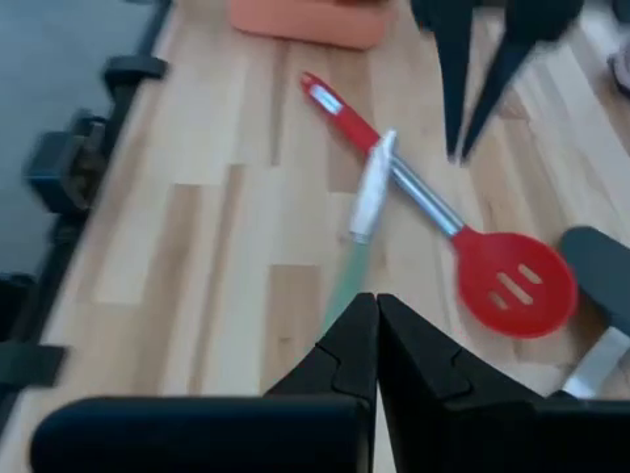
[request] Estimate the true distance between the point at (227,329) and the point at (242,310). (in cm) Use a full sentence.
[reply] distance from the point at (227,329) to the point at (242,310) is roughly 1.6 cm
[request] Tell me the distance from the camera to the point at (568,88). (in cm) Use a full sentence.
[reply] The point at (568,88) sits 48.1 cm from the camera.
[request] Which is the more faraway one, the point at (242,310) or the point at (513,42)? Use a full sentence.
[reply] Of the point at (242,310) and the point at (513,42), the more remote from the camera is the point at (242,310).
